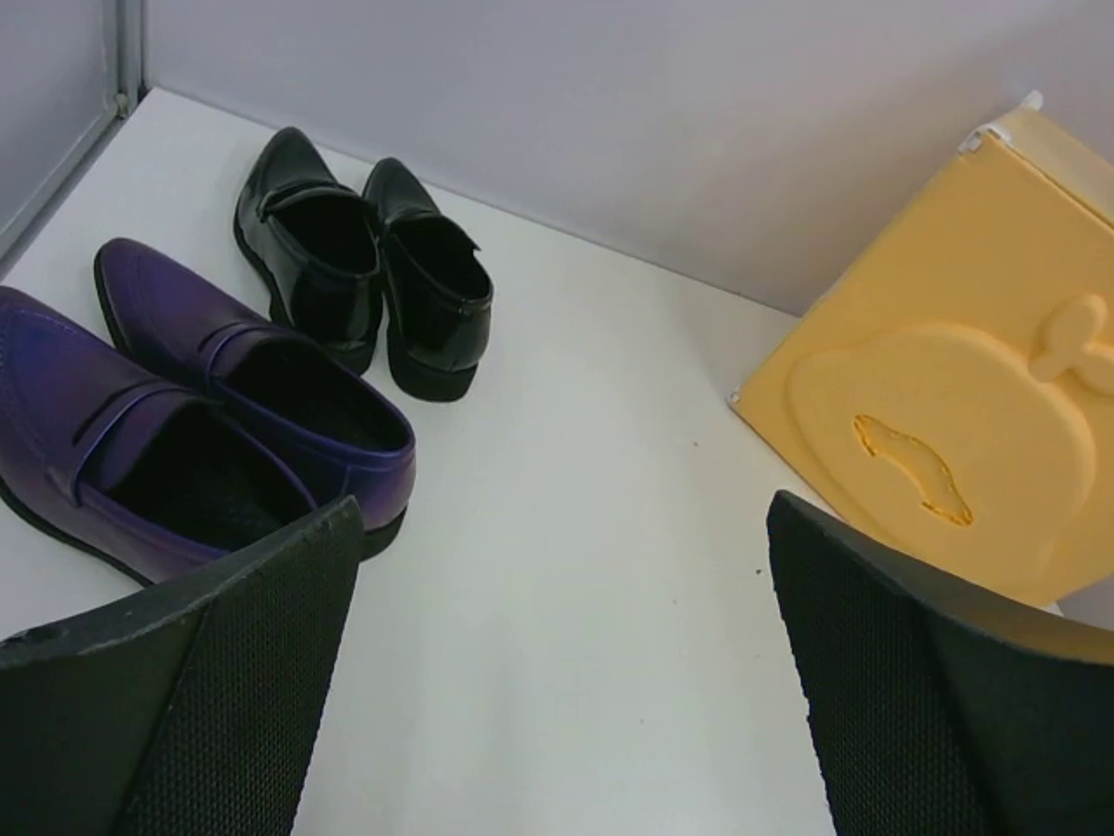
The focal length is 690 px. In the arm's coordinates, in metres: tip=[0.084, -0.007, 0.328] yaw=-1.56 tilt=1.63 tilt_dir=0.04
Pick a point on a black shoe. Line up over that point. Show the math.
Black shoe: at (439, 288)
Spot straight below the gripper: (313, 834)
Error right in the image ≈ -0.009 m, ignoring height (the point only appears right of the landing spot because of the viewpoint)
Error up in the image ≈ 0.350 m
Image right, in the arm's axes = (cos(yaw), sin(yaw)) = (cos(-1.56), sin(-1.56)) = (0.011, -1.000)
Image up, in the arm's axes = (-sin(yaw), cos(yaw)) = (1.000, 0.011)
Move = error right × image right + error up × image up = -0.009 × (0.011, -1.000) + 0.350 × (1.000, 0.011) = (0.350, 0.013) m
Goal = tip + move = (0.084, -0.007) + (0.350, 0.013) = (0.434, 0.006) m
Distance to move = √(0.350² + 0.013²) = 0.350 m
Lined up before moving (within 0.02 m)? 0.350 ≥ 0.02, so no
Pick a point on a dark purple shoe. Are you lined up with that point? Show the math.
Dark purple shoe: at (342, 436)
Spot straight below the gripper: (313, 834)
Error right in the image ≈ -0.046 m, ignoring height (the point only appears right of the landing spot because of the viewpoint)
Error up in the image ≈ 0.205 m
Image right, in the arm's axes = (cos(yaw), sin(yaw)) = (cos(-1.56), sin(-1.56)) = (0.011, -1.000)
Image up, in the arm's axes = (-sin(yaw), cos(yaw)) = (1.000, 0.011)
Move = error right × image right + error up × image up = -0.046 × (0.011, -1.000) + 0.205 × (1.000, 0.011) = (0.204, 0.048) m
Goal = tip + move = (0.084, -0.007) + (0.204, 0.048) = (0.288, 0.041) m
Distance to move = √(0.204² + 0.048²) = 0.210 m
Lined up (within 0.02 m)? 0.210 ≥ 0.02, so no
